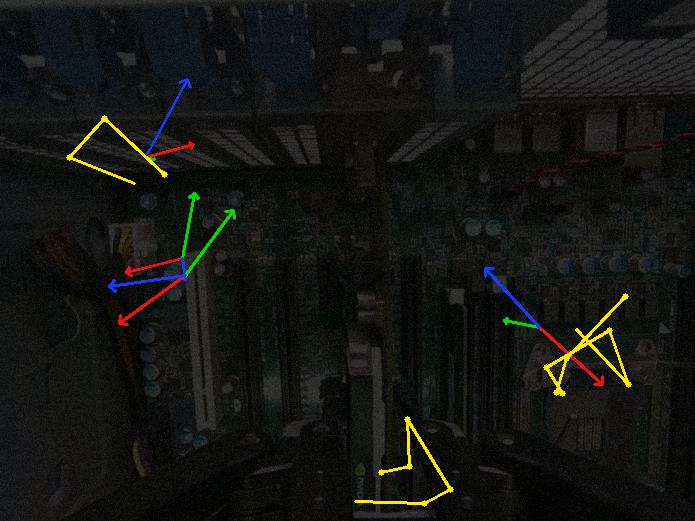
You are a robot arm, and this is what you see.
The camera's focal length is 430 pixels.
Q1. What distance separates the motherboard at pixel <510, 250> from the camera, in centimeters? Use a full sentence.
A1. The range from the camera to the motherboard at pixel <510, 250> is 21.4 centimetres.

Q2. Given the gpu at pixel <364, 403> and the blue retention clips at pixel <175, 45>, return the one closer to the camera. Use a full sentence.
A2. Comparing the gpu at pixel <364, 403> and the blue retention clips at pixel <175, 45>, the smaller distance from the camera belongs to the blue retention clips.

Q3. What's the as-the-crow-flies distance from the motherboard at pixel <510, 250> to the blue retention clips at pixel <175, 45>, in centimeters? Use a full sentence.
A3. The real-world distance between the motherboard at pixel <510, 250> and the blue retention clips at pixel <175, 45> is approximately 17.8 centimetres.

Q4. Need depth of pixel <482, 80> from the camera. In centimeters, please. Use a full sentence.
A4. Looking through the camera, pixel <482, 80> is about 9.5 centimetres away.

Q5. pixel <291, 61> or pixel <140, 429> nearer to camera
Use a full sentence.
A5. Comparing pixel <291, 61> with pixel <140, 429>, the nearer to the camera is pixel <291, 61>.

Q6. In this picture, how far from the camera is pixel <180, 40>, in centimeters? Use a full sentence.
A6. The distance from the camera to pixel <180, 40> is 8.2 centimetres.

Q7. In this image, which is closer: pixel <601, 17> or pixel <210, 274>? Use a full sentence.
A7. Comparing pixel <601, 17> and pixel <210, 274>, the smaller distance from the camera belongs to pixel <601, 17>.

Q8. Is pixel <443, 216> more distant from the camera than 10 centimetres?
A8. yep

